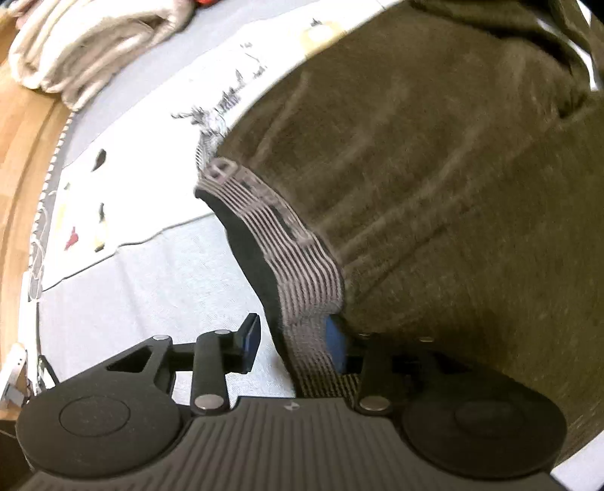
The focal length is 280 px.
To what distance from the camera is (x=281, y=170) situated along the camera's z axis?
208mm

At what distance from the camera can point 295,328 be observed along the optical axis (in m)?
0.174

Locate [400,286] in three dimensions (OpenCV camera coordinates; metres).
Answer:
(0.064, 0.021, 0.162)

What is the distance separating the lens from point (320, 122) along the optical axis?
206mm

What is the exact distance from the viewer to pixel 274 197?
0.667 feet

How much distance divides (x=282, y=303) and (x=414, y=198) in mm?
110

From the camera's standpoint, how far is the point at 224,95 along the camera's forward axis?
31.0 centimetres

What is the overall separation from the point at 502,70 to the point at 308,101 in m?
0.193

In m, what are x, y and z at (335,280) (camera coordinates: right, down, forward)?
(0.025, 0.018, 0.174)

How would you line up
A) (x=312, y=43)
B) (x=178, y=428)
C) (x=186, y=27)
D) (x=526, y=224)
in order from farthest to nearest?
(x=186, y=27) > (x=312, y=43) > (x=526, y=224) > (x=178, y=428)

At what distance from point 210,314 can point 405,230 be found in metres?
0.173

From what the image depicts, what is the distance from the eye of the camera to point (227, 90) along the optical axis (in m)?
0.310

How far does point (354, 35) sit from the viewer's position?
240 millimetres

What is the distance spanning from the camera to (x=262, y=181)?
0.210 meters

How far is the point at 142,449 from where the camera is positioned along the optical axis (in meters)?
0.039

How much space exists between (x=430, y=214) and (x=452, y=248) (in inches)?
1.01

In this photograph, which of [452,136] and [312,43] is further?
[312,43]

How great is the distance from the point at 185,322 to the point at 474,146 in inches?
11.18

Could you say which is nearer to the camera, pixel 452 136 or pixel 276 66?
pixel 452 136

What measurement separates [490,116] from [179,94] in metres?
0.416

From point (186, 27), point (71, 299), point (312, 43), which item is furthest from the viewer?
point (186, 27)

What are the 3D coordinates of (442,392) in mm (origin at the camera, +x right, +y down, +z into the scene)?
(38, 37, 59)

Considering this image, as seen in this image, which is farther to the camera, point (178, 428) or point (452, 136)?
point (452, 136)
